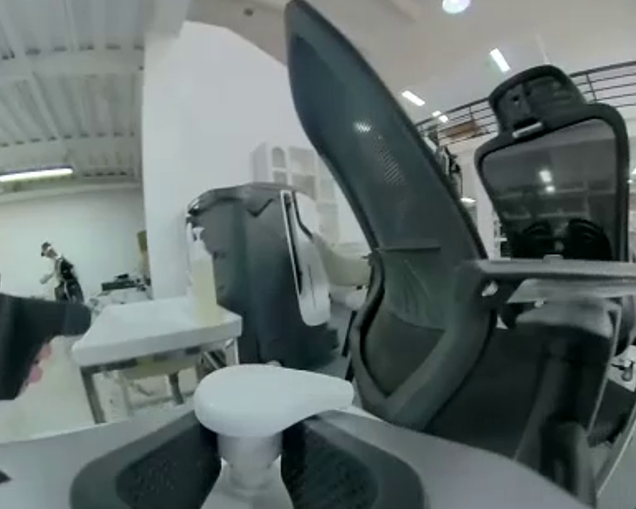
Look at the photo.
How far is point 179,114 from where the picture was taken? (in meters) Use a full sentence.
The camera sees point 179,114 at a depth of 1.438 meters.

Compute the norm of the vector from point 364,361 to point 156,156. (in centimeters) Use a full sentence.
Measured point to point, point 364,361 and point 156,156 are 162.9 centimeters apart.

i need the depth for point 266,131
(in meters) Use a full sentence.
Looking through the camera, point 266,131 is about 2.703 meters away.

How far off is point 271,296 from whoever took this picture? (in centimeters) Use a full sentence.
Seen from the camera, point 271,296 lies at a depth of 120.2 centimeters.

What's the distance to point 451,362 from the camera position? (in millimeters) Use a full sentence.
In this image, the depth of point 451,362 is roughly 234 millimeters.

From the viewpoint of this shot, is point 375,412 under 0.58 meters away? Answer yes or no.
Yes

